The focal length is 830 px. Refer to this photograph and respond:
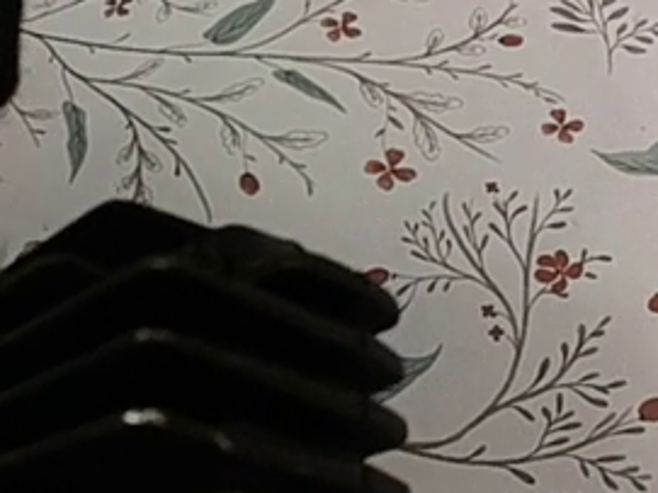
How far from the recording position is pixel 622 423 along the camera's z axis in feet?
0.65

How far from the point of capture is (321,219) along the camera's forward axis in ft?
0.78

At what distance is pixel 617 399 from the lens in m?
0.20

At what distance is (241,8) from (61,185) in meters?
0.09

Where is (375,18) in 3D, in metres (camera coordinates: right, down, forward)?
(0.016, -0.078, 0.276)

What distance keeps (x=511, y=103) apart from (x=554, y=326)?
0.08 meters

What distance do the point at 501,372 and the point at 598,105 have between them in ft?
0.31

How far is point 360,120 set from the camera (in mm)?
254

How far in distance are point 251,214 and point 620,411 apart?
11.7 cm

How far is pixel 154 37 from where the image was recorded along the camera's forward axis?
283 mm

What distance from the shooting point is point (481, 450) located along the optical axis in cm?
19.8

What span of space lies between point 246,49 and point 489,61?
0.08 m

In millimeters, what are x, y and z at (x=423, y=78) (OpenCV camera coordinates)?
(31, -53, 260)

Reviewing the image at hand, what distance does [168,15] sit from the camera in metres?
0.29

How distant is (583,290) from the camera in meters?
0.22

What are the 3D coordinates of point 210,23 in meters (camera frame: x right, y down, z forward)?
(-0.042, -0.079, 0.285)

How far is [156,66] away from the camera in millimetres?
276

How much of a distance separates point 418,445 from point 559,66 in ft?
0.43
